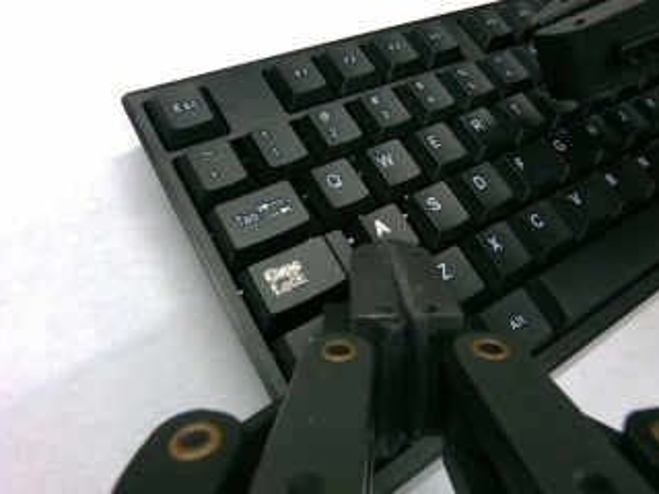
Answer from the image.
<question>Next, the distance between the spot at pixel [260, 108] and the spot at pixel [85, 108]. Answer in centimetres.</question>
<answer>Roughly 6.0 cm</answer>
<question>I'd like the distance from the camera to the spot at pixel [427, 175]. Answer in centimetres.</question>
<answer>Roughly 13.9 cm</answer>
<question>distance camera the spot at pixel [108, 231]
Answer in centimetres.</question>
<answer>Roughly 13.2 cm</answer>
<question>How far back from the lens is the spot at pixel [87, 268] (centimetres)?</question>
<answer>Roughly 12.6 cm</answer>
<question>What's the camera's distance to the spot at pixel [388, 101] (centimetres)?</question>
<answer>Roughly 14.4 cm</answer>
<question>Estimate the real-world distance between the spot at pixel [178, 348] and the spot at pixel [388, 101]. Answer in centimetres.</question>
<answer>Roughly 9.8 cm</answer>
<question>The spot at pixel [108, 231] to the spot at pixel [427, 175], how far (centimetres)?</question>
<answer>Roughly 9.6 cm</answer>
